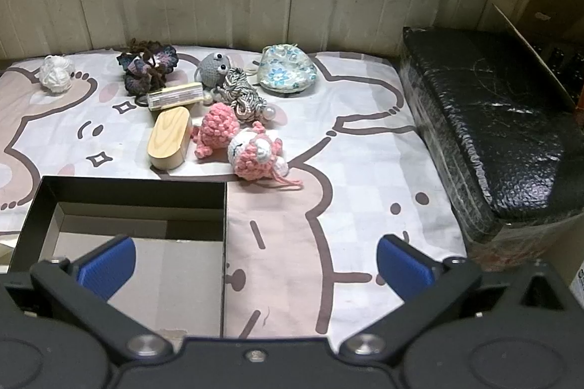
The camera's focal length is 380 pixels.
### In camera terms, the target is the wooden oval block at (171, 131): what left/right, up/down and forward/back move should the pink crochet toy at (255, 152) make to get there? In metres, please.
left by 0.102, up by 0.024, forward by 0.051

### Is the wooden oval block at (171, 131) too wide to fit between gripper fingers that open to 0.09 m? Write 1 for yes and 0 for no.
0

